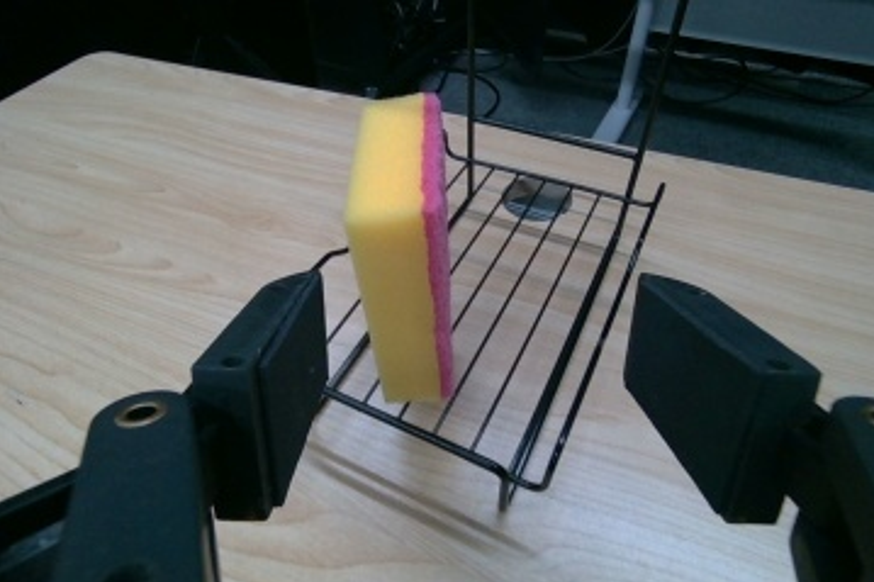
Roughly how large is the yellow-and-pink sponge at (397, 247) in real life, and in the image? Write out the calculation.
Actual span ≈ 12.2 cm
Opposite edges: (392, 99), (404, 401)
Span in pixels = sqrt((404 - 392)^2 + (401 - 99)^2) = 302 px
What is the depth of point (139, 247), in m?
0.372
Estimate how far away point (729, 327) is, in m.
0.080
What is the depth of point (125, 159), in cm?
44.8
